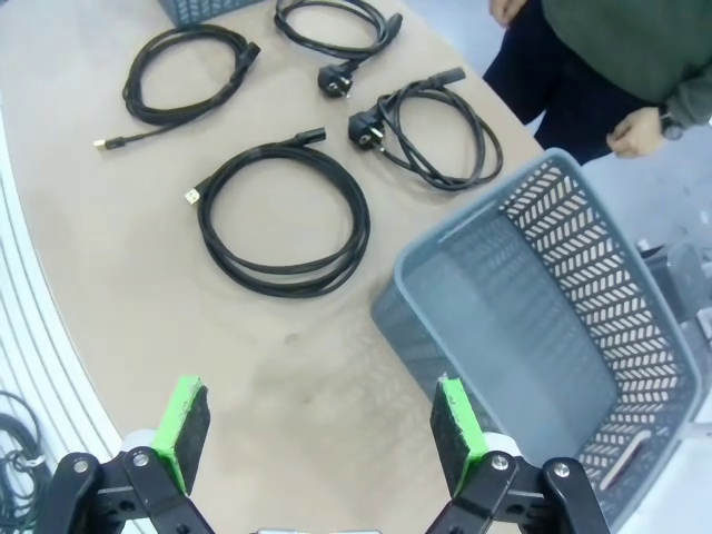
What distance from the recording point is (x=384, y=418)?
361mm

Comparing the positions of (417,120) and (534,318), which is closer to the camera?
(534,318)

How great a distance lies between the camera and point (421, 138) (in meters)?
0.45

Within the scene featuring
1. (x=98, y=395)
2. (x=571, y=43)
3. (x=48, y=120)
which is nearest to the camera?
(x=98, y=395)

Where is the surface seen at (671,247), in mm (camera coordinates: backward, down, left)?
(-1157, -106, -1153)

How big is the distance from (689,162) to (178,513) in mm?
3052

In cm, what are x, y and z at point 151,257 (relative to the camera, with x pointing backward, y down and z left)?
(-36.0, -1.8, 20.0)

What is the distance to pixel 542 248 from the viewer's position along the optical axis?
419 millimetres

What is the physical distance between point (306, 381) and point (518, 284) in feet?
0.81

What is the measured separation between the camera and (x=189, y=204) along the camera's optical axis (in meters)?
0.38

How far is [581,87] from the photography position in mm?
652

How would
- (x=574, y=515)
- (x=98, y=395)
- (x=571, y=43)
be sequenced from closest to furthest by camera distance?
1. (x=574, y=515)
2. (x=98, y=395)
3. (x=571, y=43)

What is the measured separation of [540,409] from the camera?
0.39m

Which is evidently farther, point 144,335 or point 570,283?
point 570,283

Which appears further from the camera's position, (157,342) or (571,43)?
(571,43)

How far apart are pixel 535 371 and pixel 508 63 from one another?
737 millimetres

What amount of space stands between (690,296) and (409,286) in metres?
1.39

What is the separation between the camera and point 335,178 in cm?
40.7

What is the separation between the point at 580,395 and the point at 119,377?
48.5cm

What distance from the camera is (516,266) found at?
1.391ft

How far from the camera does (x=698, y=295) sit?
1.15 m

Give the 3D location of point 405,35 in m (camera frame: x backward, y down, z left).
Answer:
(-0.501, -0.343, -0.070)

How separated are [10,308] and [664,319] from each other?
82.6cm
